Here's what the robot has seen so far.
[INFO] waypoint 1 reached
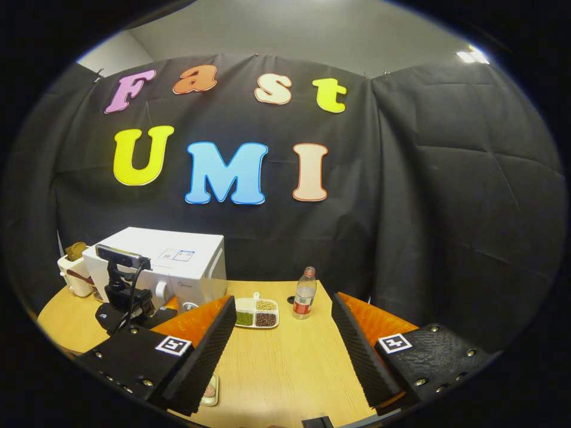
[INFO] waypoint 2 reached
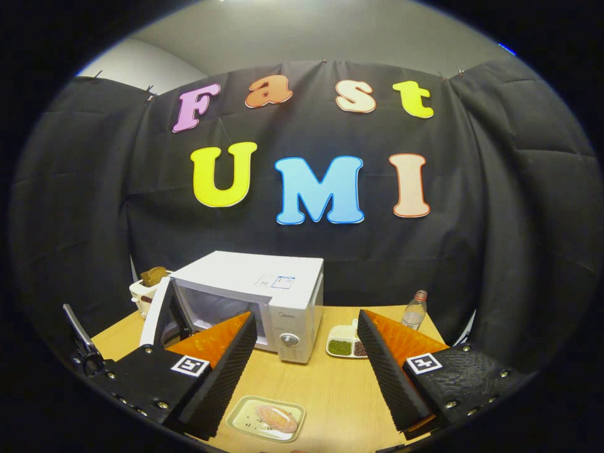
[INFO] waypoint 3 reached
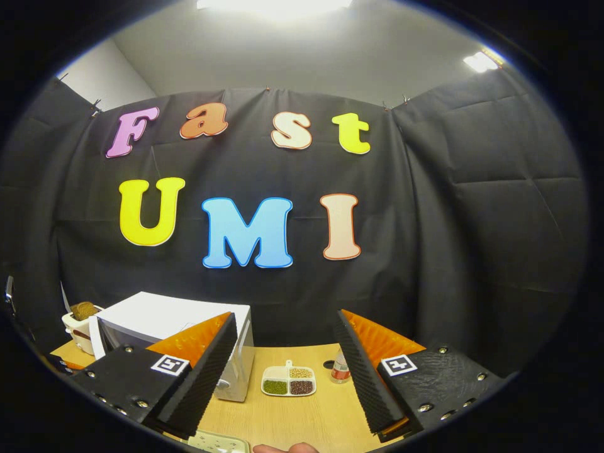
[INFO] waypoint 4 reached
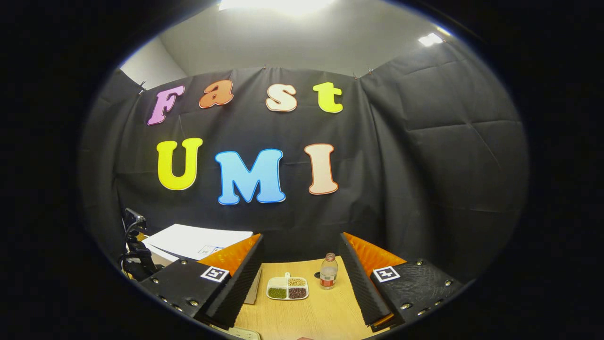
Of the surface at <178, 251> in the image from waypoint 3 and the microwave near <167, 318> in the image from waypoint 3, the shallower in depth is the microwave near <167, 318> in the image from waypoint 3.
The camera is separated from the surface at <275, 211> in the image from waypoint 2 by 31 in.
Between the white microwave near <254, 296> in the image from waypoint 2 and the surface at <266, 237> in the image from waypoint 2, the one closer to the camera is the white microwave near <254, 296> in the image from waypoint 2.
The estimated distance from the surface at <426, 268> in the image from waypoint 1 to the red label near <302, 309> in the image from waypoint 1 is 21 in.
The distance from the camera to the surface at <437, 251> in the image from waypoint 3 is 26 in.
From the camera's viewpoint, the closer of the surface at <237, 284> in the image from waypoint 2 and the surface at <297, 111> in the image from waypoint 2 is the surface at <237, 284> in the image from waypoint 2.
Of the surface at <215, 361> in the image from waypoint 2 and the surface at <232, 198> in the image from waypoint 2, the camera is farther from the surface at <232, 198> in the image from waypoint 2.
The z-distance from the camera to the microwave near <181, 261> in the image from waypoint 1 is 15 in.
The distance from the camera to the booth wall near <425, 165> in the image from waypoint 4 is 20 in.
